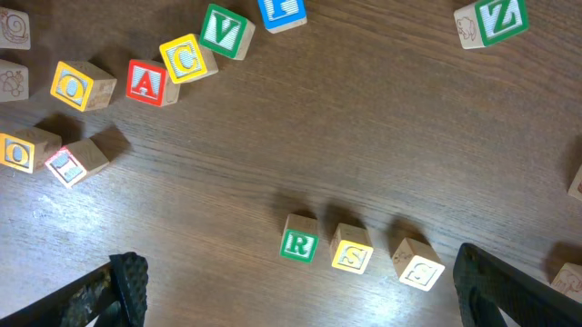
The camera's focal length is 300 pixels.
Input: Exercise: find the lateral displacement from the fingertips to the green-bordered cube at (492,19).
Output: right by 13.8 centimeters
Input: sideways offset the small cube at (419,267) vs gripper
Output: right by 11.6 centimeters
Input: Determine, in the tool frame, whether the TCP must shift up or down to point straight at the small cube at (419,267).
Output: down
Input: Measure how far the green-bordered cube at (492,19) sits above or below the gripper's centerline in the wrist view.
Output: up by 7.3 centimeters
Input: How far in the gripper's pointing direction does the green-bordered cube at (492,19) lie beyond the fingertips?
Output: 15.3 centimeters
